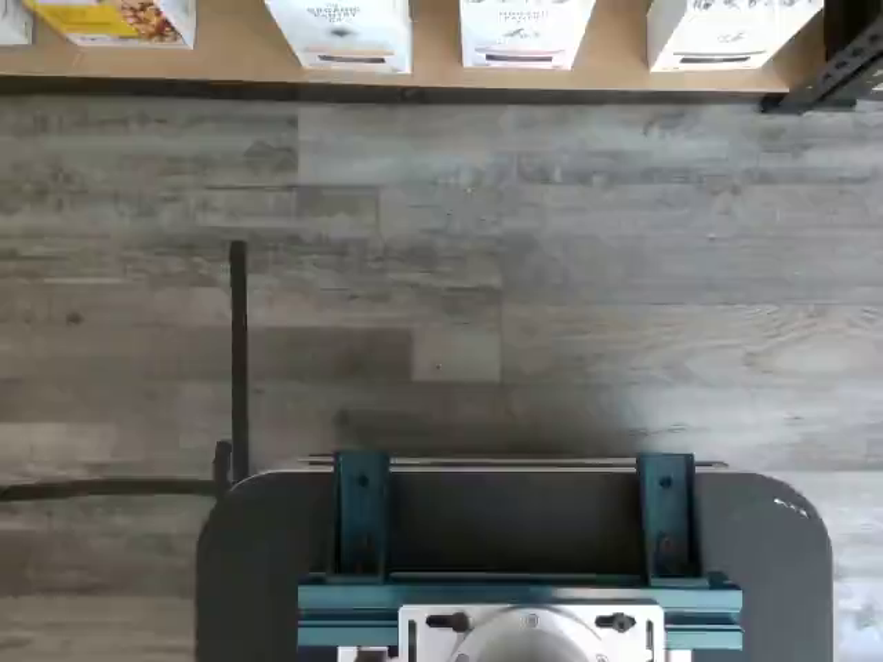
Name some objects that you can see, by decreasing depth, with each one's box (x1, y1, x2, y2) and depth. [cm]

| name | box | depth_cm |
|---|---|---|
| yellow and white box | [266, 0, 413, 73] | 82.4 |
| yellow and white box | [459, 0, 595, 70] | 81.5 |
| yellow and white box | [647, 0, 824, 72] | 80.3 |

